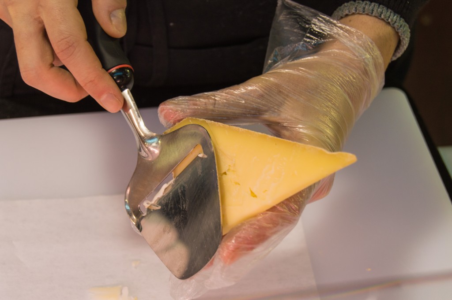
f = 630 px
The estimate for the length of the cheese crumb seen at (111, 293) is 34 mm.
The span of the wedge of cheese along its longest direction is 111 mm.
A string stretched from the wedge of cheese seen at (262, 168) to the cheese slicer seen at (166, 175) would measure 69 mm.
